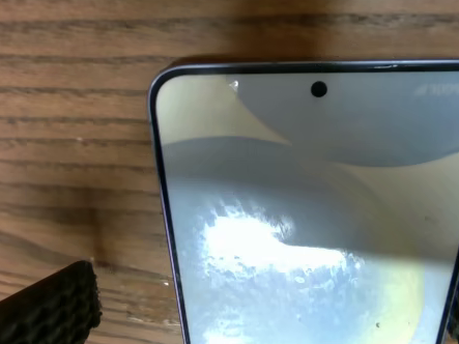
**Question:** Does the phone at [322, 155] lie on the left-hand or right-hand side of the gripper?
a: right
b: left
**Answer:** a

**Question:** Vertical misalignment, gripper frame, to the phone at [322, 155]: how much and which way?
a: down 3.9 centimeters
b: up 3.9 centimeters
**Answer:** b

